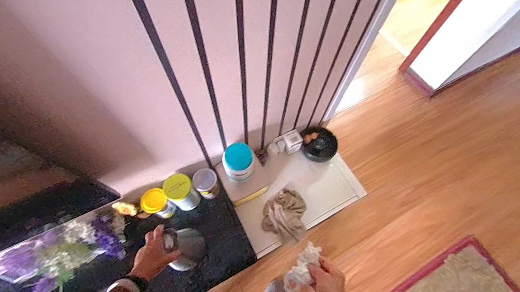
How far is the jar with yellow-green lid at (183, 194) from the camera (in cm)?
90.4
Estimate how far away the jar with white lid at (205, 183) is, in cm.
94.6
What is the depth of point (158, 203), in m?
0.854
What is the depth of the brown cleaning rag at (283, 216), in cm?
101.1
